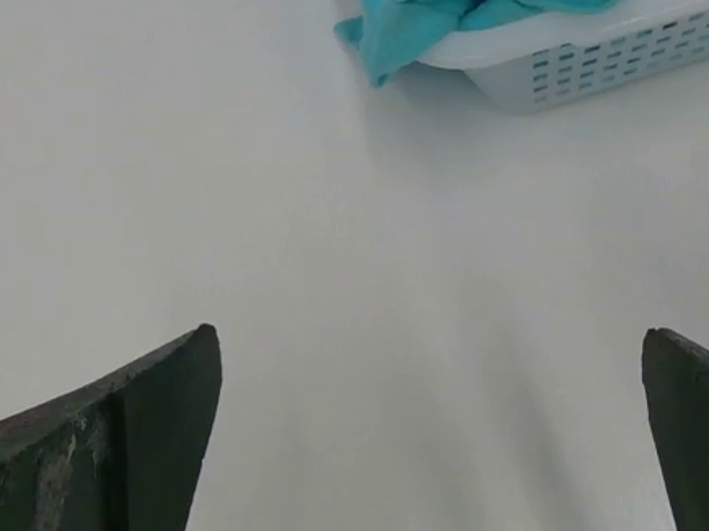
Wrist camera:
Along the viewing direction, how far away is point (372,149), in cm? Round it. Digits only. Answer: 35
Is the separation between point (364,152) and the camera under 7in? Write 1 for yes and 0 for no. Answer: 0
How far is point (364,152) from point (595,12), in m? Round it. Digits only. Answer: 0.15
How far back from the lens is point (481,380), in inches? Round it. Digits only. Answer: 12
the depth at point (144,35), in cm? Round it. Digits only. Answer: 43
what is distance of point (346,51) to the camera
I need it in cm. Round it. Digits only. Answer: 38
